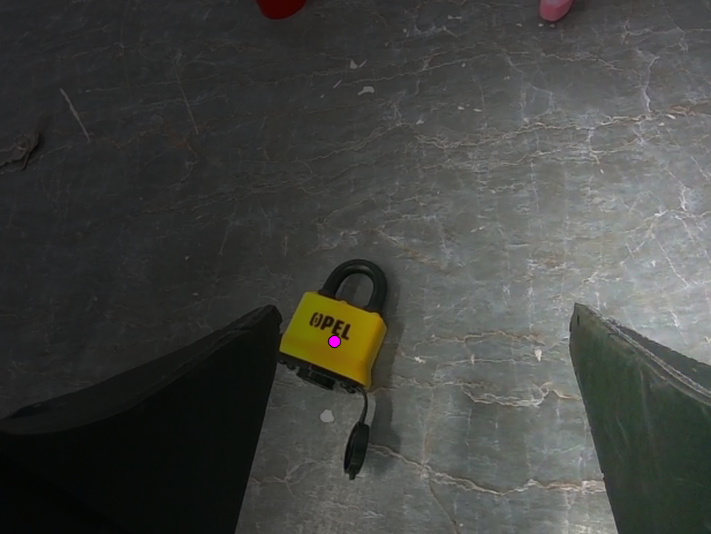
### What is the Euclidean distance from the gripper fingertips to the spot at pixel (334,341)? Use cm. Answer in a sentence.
The gap between the jaw tips and the spot at pixel (334,341) is about 10.1 cm.

